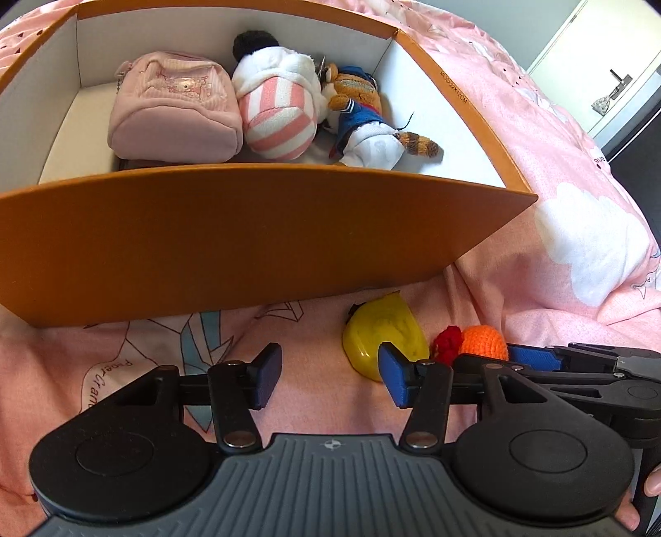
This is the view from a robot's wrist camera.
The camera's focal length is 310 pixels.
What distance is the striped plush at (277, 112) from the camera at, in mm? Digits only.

175

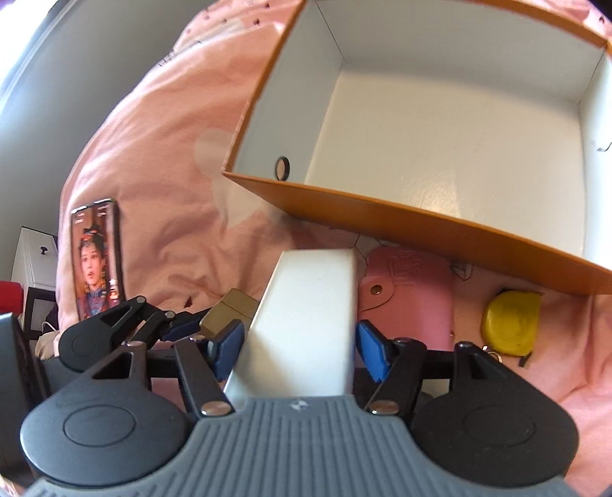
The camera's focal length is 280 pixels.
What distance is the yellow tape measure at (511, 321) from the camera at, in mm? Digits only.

184

